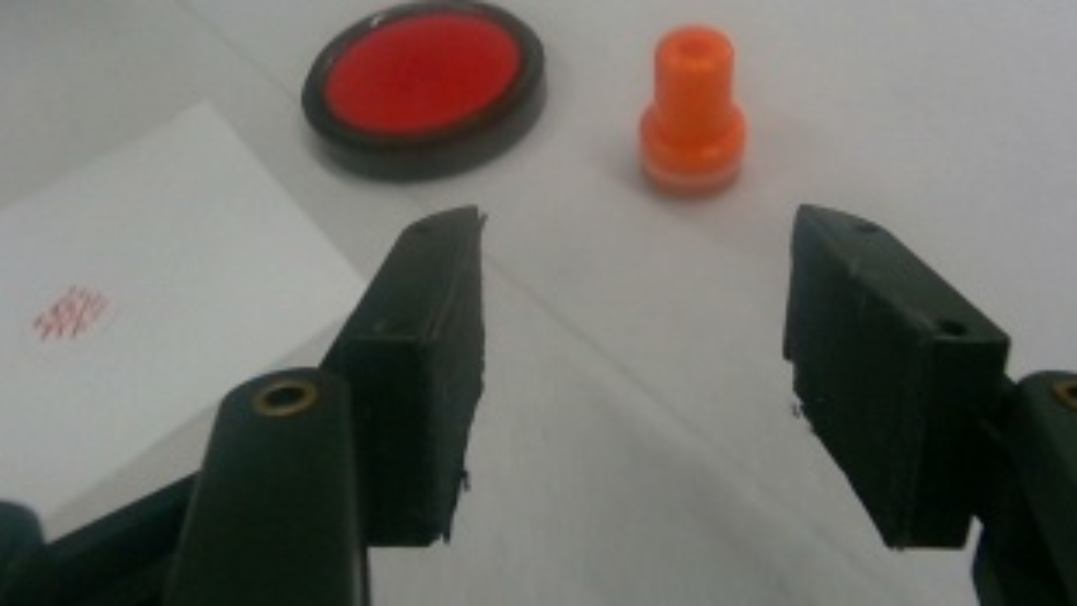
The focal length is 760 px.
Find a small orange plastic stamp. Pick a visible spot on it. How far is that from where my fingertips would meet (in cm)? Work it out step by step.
Where the fingertips would meet: at (629, 268), depth: about 11.2 cm
Small orange plastic stamp: at (690, 109), depth: about 17.1 cm
Forward = object depth - fingertip depth = 17.1 - 11.2 = 5.9 cm
Right of the fingertips: about 1.9 cm
Down from the fingertips: about -3.3 cm
Total distance = sqrt(forward^2 + right^2 + down^2) = sqrt(5.9^2 + 1.9^2 + (-3.3)^2) = 7.0 cm
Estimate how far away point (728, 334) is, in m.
0.161
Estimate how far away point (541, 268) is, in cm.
17.8
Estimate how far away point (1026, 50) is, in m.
0.213
